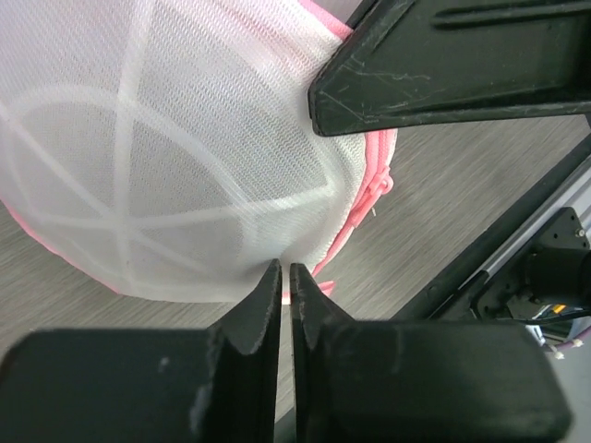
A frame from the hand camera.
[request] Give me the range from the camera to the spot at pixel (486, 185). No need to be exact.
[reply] ~41cm
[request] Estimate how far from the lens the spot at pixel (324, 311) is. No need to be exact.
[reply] ~9cm
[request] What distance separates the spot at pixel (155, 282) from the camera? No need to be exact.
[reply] ~15cm
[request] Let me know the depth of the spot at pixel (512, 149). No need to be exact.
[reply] ~42cm
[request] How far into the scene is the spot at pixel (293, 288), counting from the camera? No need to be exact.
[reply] ~11cm
